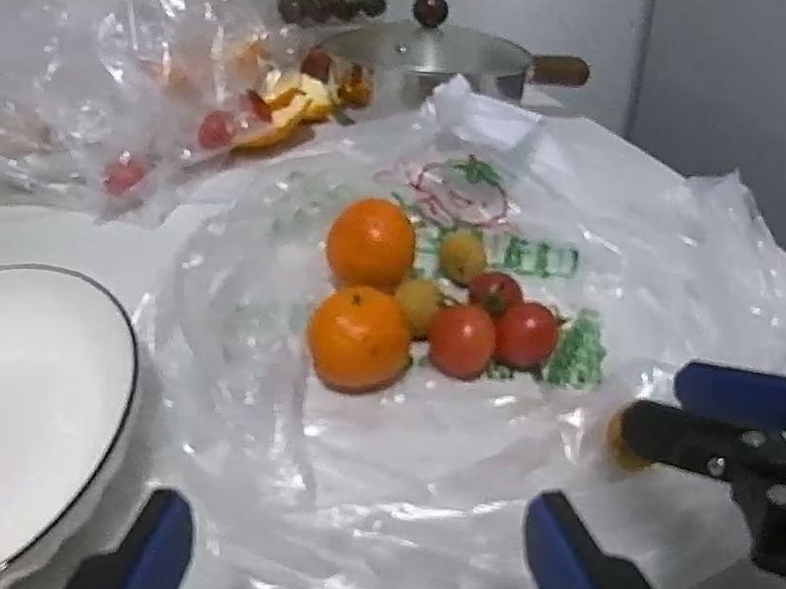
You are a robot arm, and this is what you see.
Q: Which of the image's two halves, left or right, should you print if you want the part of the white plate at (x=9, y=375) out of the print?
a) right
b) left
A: a) right
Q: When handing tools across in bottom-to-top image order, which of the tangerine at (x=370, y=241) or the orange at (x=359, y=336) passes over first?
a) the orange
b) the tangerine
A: a) the orange
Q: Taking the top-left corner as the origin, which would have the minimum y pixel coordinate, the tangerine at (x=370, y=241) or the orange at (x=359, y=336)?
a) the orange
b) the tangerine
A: b) the tangerine
